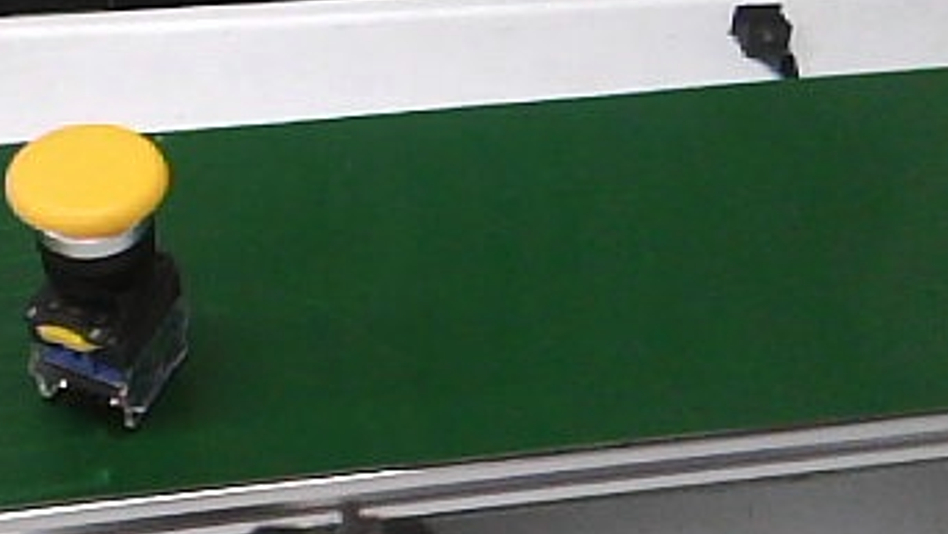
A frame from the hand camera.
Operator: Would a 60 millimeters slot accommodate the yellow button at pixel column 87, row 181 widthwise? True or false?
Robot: true
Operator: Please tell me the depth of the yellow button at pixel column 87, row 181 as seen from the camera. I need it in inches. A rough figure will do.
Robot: Looks like 13 inches.
